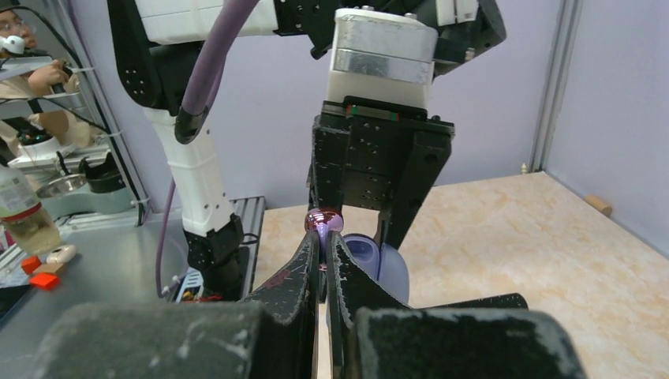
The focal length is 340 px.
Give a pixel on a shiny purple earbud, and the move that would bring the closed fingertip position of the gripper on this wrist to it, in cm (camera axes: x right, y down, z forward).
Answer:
(324, 221), offset (0.0, -0.7, 0.3)

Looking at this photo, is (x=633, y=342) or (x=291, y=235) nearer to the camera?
(x=633, y=342)

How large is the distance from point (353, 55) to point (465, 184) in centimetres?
75.9

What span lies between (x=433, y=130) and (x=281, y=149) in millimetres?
670

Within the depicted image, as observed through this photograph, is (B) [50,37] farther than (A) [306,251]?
Yes

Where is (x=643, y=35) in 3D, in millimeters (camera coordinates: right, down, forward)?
(541, -273, 593)

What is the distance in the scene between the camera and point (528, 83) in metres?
0.806

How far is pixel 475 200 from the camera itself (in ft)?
2.534

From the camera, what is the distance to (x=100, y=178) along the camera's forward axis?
34.64 inches

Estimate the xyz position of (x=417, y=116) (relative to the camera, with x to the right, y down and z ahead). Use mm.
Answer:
(48, -43, 195)

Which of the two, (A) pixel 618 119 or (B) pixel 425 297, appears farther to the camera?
(A) pixel 618 119

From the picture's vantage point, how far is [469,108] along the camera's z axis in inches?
32.39

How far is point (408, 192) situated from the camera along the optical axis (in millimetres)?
204

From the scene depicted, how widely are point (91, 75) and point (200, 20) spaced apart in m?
0.507

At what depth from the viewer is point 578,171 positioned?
78.2 cm

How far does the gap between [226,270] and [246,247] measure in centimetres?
13.1

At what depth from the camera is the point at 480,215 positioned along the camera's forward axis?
0.724m

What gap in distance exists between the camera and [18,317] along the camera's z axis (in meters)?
0.593
